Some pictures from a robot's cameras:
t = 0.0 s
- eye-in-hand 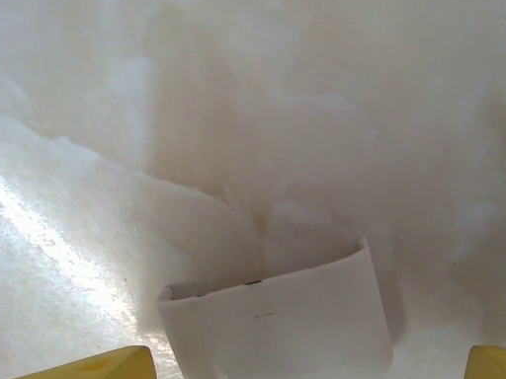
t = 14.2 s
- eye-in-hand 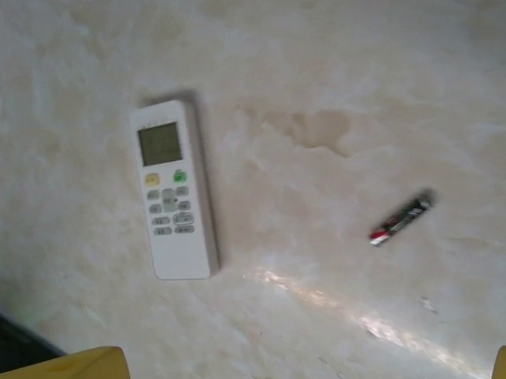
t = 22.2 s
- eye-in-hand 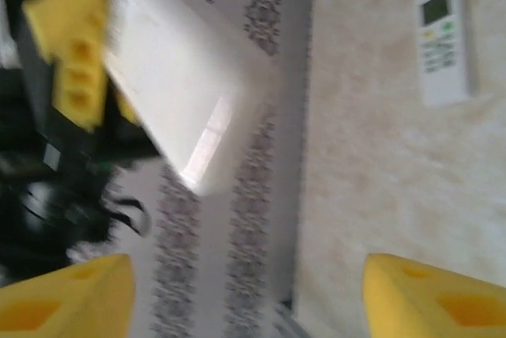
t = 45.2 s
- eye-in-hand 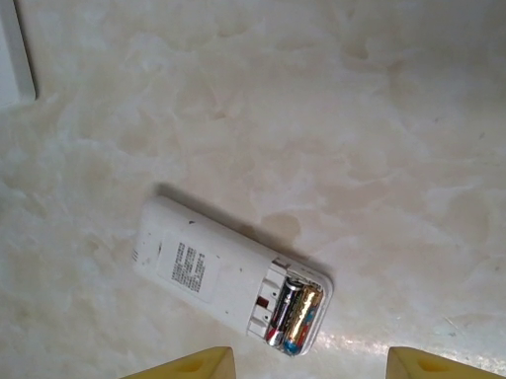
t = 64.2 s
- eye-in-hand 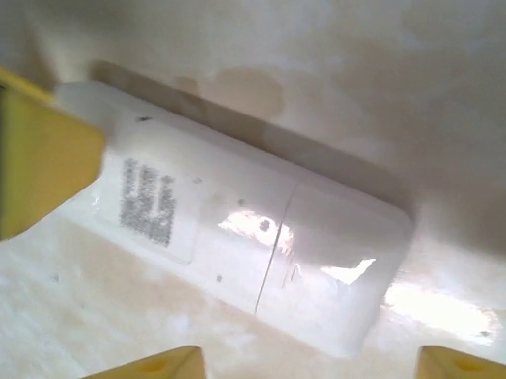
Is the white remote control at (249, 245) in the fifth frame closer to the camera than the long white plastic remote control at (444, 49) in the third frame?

Yes.

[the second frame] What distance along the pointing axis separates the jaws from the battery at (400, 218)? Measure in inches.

6 in.

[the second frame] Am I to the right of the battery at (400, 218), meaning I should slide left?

No.

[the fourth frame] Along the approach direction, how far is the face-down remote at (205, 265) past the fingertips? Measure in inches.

5 in.

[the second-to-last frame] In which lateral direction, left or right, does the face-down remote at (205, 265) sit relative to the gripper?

Left.

